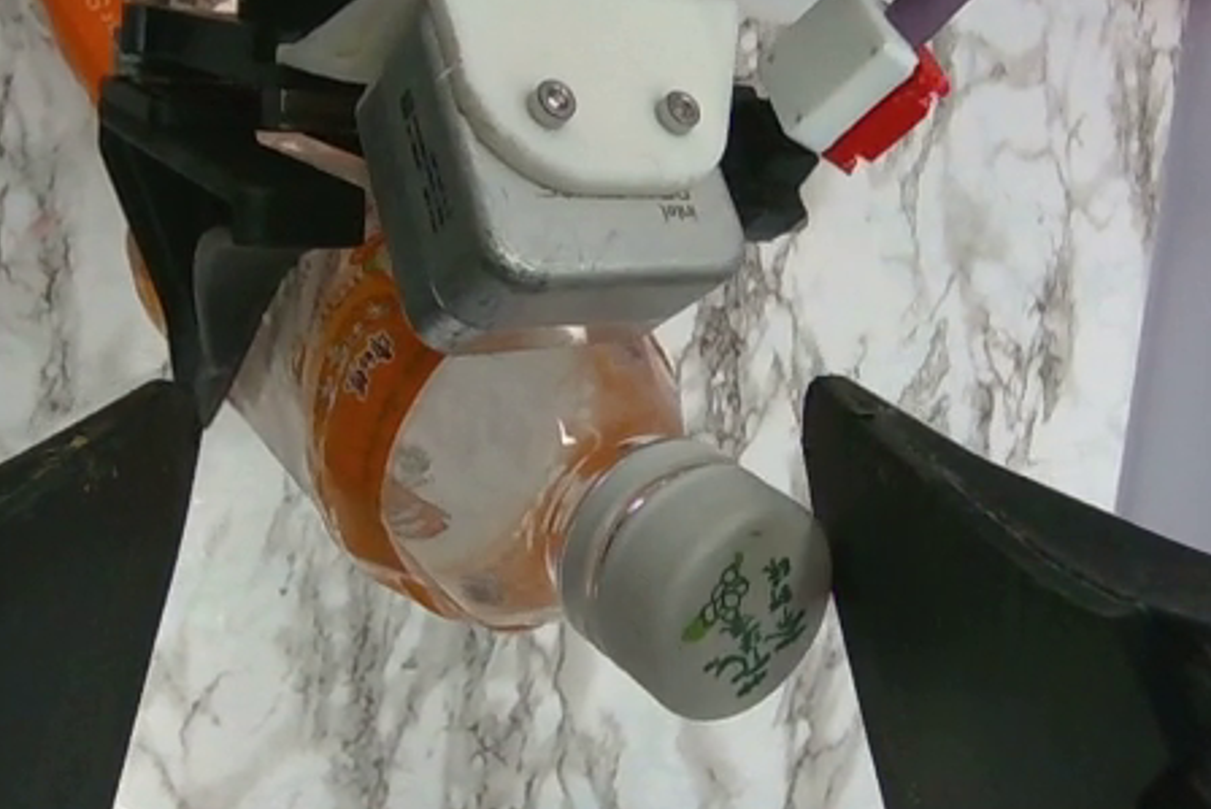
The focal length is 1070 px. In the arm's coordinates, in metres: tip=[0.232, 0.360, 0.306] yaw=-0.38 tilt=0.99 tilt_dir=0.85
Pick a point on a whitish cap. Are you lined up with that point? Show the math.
Whitish cap: pixel (698, 574)
Where the gripper would land, going straight down: (443, 396)
Error right in the picture ≈ 0.010 m
Error up in the picture ≈ -0.017 m
Picture right, in the arm's axes = (cos(yaw), sin(yaw)) = (cos(-0.38), sin(-0.38)) = (0.929, -0.371)
Picture up, in the arm's axes = (-sin(yaw), cos(yaw)) = (0.371, 0.929)
Move = error right * picture right + error up * picture up = 0.010 * (0.929, -0.371) + (-0.017) * (0.371, 0.929) = (0.003, -0.020) m
Goal = tip + move = (0.232, 0.360) + (0.003, -0.020) = (0.235, 0.340) m
Length of the move = sqrt(0.003^2 + (-0.020)^2) = 0.02022 m
Lined up (within 0.02 m)? 0.02022 >= 0.02, so no
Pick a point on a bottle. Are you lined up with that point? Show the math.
Bottle: pixel (450, 477)
Where the gripper would land, going straight down: (443, 396)
Error right in the picture ≈ 0.001 m
Error up in the picture ≈ -0.013 m
Picture right, in the arm's axes = (cos(yaw), sin(yaw)) = (cos(-0.38), sin(-0.38)) = (0.929, -0.371)
Picture up, in the arm's axes = (-sin(yaw), cos(yaw)) = (0.371, 0.929)
Move = error right * picture right + error up * picture up = 0.001 * (0.929, -0.371) + (-0.013) * (0.371, 0.929) = (-0.004, -0.012) m
Goal = tip + move = (0.232, 0.360) + (-0.004, -0.012) = (0.228, 0.348) m
Length of the move = sqrt((-0.004)^2 + (-0.012)^2) = 0.013 m
Lined up (within 0.02 m)? 0.013 < 0.02, so yes
